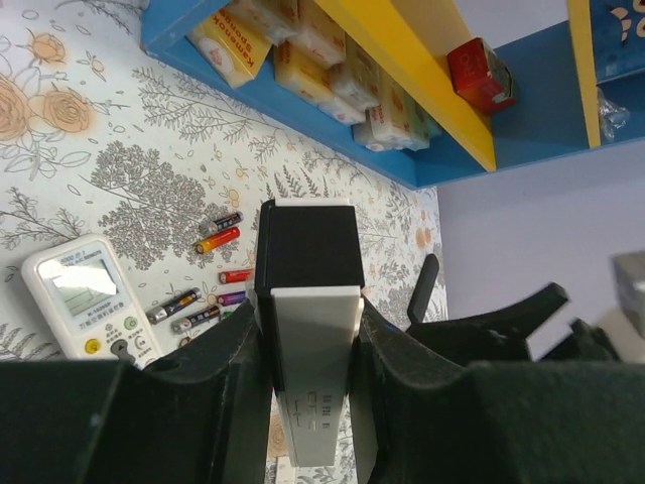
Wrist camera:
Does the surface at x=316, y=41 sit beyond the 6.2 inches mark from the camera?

Yes

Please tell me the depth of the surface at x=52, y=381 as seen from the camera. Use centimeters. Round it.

3

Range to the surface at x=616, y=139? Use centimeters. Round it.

52

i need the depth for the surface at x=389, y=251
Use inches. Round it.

23

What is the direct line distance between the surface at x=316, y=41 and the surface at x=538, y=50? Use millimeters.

391

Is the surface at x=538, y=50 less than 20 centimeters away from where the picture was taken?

No

